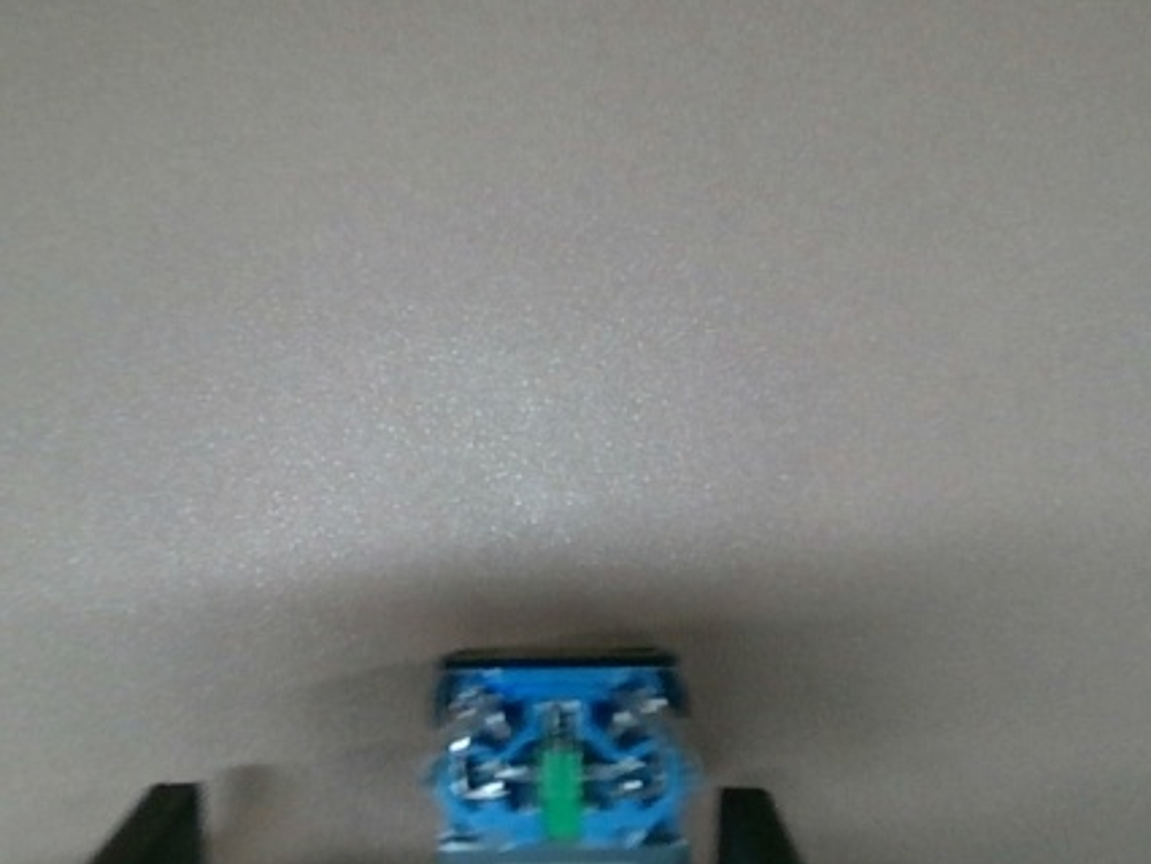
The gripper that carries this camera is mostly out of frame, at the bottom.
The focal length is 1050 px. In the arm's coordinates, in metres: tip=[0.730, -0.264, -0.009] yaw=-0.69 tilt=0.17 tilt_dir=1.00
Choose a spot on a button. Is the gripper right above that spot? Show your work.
Button: pixel (557, 827)
Going straight down, the gripper lands at: (458, 825)
Gap right in the image ≈ 0.015 m
Gap up in the image ≈ 0.007 m
Image right, in the arm's axes = (cos(yaw), sin(yaw)) = (cos(-0.69), sin(-0.69)) = (0.771, -0.637)
Image up, in the arm's axes = (-sin(yaw), cos(yaw)) = (0.637, 0.771)
Move = gap right · image right + gap up · image up = 0.015 · (0.771, -0.637) + 0.007 · (0.637, 0.771) = (0.016, -0.004) m
New position = tip + move = (0.730, -0.264) + (0.016, -0.004) = (0.746, -0.268) m
Distance to move = √(0.016² + (-0.004)²) = 0.016 m
Lined up (within 0.02 m)? 0.016 < 0.02, so yes
